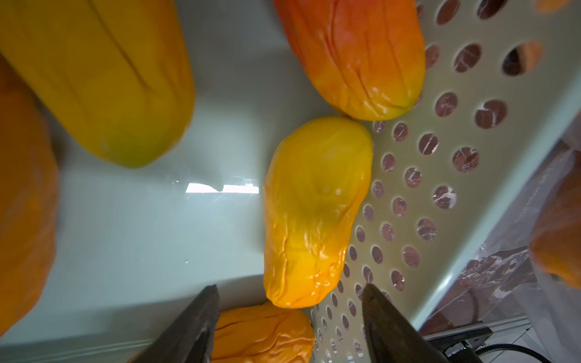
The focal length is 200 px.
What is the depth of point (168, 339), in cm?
6.5
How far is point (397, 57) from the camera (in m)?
0.07
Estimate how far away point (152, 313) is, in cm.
15.8
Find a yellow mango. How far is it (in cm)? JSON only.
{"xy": [319, 170], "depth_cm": 8.9}
